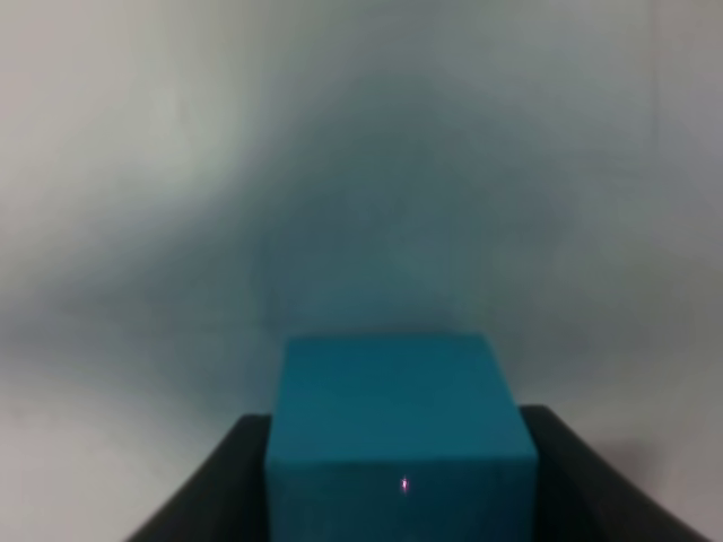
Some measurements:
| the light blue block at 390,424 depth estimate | 11 cm |
